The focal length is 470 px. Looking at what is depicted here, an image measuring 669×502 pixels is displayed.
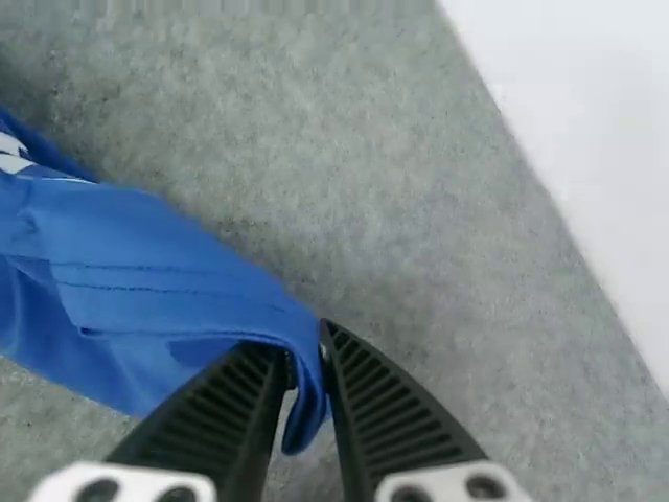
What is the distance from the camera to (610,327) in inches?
19.00

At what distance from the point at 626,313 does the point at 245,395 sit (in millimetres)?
483

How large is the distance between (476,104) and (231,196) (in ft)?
0.793

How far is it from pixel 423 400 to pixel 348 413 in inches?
0.62

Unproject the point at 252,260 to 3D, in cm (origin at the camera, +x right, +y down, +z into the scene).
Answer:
(-5.4, 1.0, 32.8)

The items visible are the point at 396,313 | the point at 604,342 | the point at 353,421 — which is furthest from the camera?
the point at 604,342

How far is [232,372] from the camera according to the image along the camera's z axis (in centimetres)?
10.8

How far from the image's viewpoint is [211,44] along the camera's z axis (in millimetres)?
329

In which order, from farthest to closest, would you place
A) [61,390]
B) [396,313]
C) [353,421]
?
[396,313] > [61,390] > [353,421]

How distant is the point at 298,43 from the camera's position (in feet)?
1.175

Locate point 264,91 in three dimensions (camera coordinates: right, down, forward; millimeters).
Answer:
(-48, -112, 343)

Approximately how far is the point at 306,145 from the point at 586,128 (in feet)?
0.776

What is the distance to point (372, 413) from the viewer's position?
0.095m

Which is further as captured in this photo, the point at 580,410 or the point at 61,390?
the point at 580,410

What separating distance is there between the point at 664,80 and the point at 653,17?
0.146ft

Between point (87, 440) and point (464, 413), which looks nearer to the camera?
point (87, 440)

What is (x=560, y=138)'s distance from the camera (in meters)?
0.418

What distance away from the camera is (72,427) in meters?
0.273

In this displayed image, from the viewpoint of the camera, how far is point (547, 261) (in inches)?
17.71

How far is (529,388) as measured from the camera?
0.429 meters

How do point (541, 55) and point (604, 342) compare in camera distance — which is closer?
point (541, 55)

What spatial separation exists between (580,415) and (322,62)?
0.400 meters

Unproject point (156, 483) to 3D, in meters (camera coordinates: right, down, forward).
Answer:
(-0.026, 0.036, 0.072)
